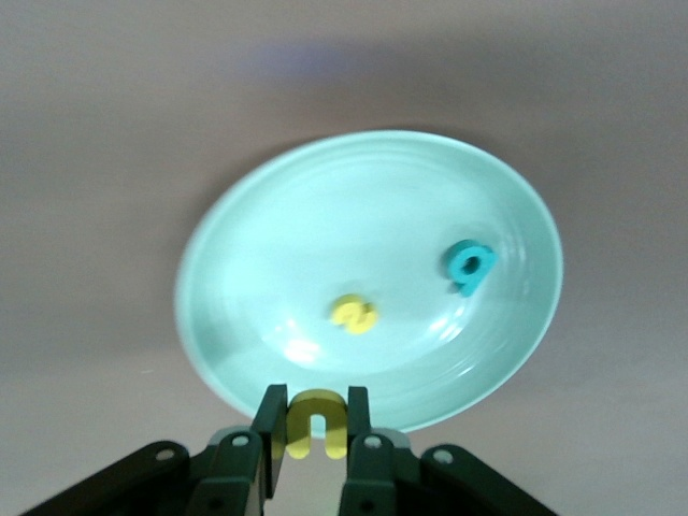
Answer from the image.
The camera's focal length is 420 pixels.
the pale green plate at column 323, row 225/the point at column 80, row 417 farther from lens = the point at column 80, row 417
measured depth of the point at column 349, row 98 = 18 centimeters
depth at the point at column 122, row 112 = 18 centimeters
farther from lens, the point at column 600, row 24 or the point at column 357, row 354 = the point at column 357, row 354
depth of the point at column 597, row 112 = 20 centimeters
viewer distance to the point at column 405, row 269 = 23 centimeters
